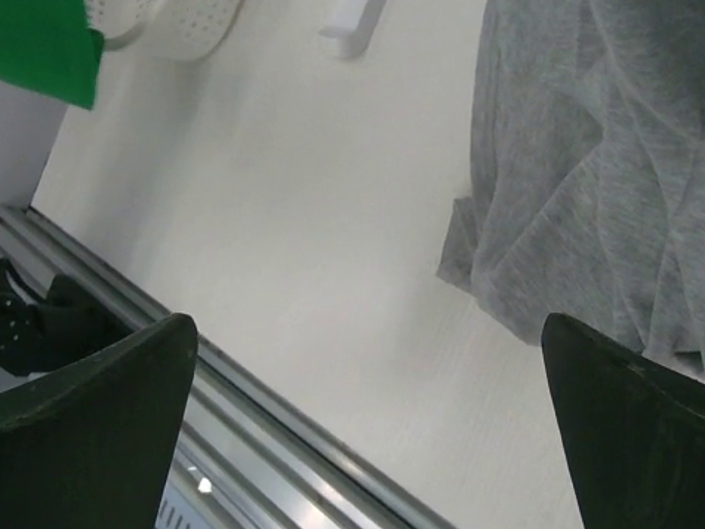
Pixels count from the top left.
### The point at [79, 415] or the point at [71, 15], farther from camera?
The point at [71, 15]

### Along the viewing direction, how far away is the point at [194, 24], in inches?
20 inches

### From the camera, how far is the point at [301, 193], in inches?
18 inches

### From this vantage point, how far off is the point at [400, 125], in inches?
16 inches

